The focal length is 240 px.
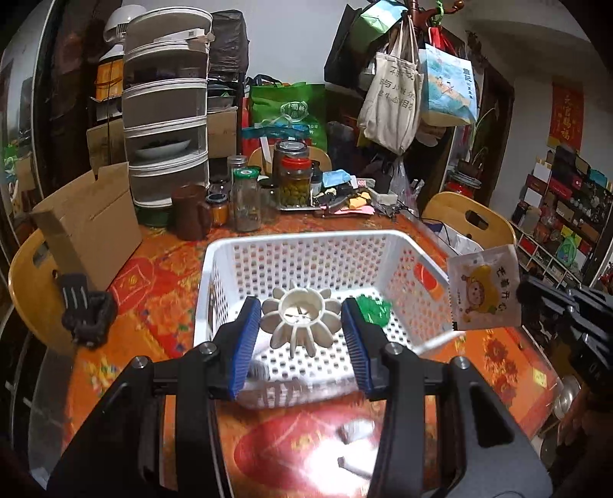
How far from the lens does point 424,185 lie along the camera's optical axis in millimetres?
1058

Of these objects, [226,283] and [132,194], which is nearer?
[226,283]

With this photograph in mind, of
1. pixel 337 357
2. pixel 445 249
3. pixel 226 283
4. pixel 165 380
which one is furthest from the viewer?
pixel 445 249

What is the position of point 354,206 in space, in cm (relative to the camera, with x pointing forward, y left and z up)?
(67.3, -16.0, 10.6)

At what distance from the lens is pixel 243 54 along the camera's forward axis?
78.5cm

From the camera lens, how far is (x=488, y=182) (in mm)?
2338

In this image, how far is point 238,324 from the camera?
0.097 metres

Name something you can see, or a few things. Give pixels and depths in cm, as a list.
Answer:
- basket [215,253]: 29.7 cm
- cartoon sachet [484,293]: 13.8 cm

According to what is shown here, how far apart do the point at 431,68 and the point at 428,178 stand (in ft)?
1.983

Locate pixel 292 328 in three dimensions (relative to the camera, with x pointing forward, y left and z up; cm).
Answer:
(10.8, 0.3, -4.1)

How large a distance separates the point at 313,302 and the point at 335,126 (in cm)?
121.6

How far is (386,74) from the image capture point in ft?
2.268

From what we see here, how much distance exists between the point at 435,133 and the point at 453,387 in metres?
1.106

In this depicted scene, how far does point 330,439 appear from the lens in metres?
0.206

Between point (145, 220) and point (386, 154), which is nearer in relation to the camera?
point (145, 220)

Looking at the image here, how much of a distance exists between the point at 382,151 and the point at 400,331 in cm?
90.5

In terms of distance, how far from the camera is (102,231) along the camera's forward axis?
33.7cm

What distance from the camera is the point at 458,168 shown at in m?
1.829
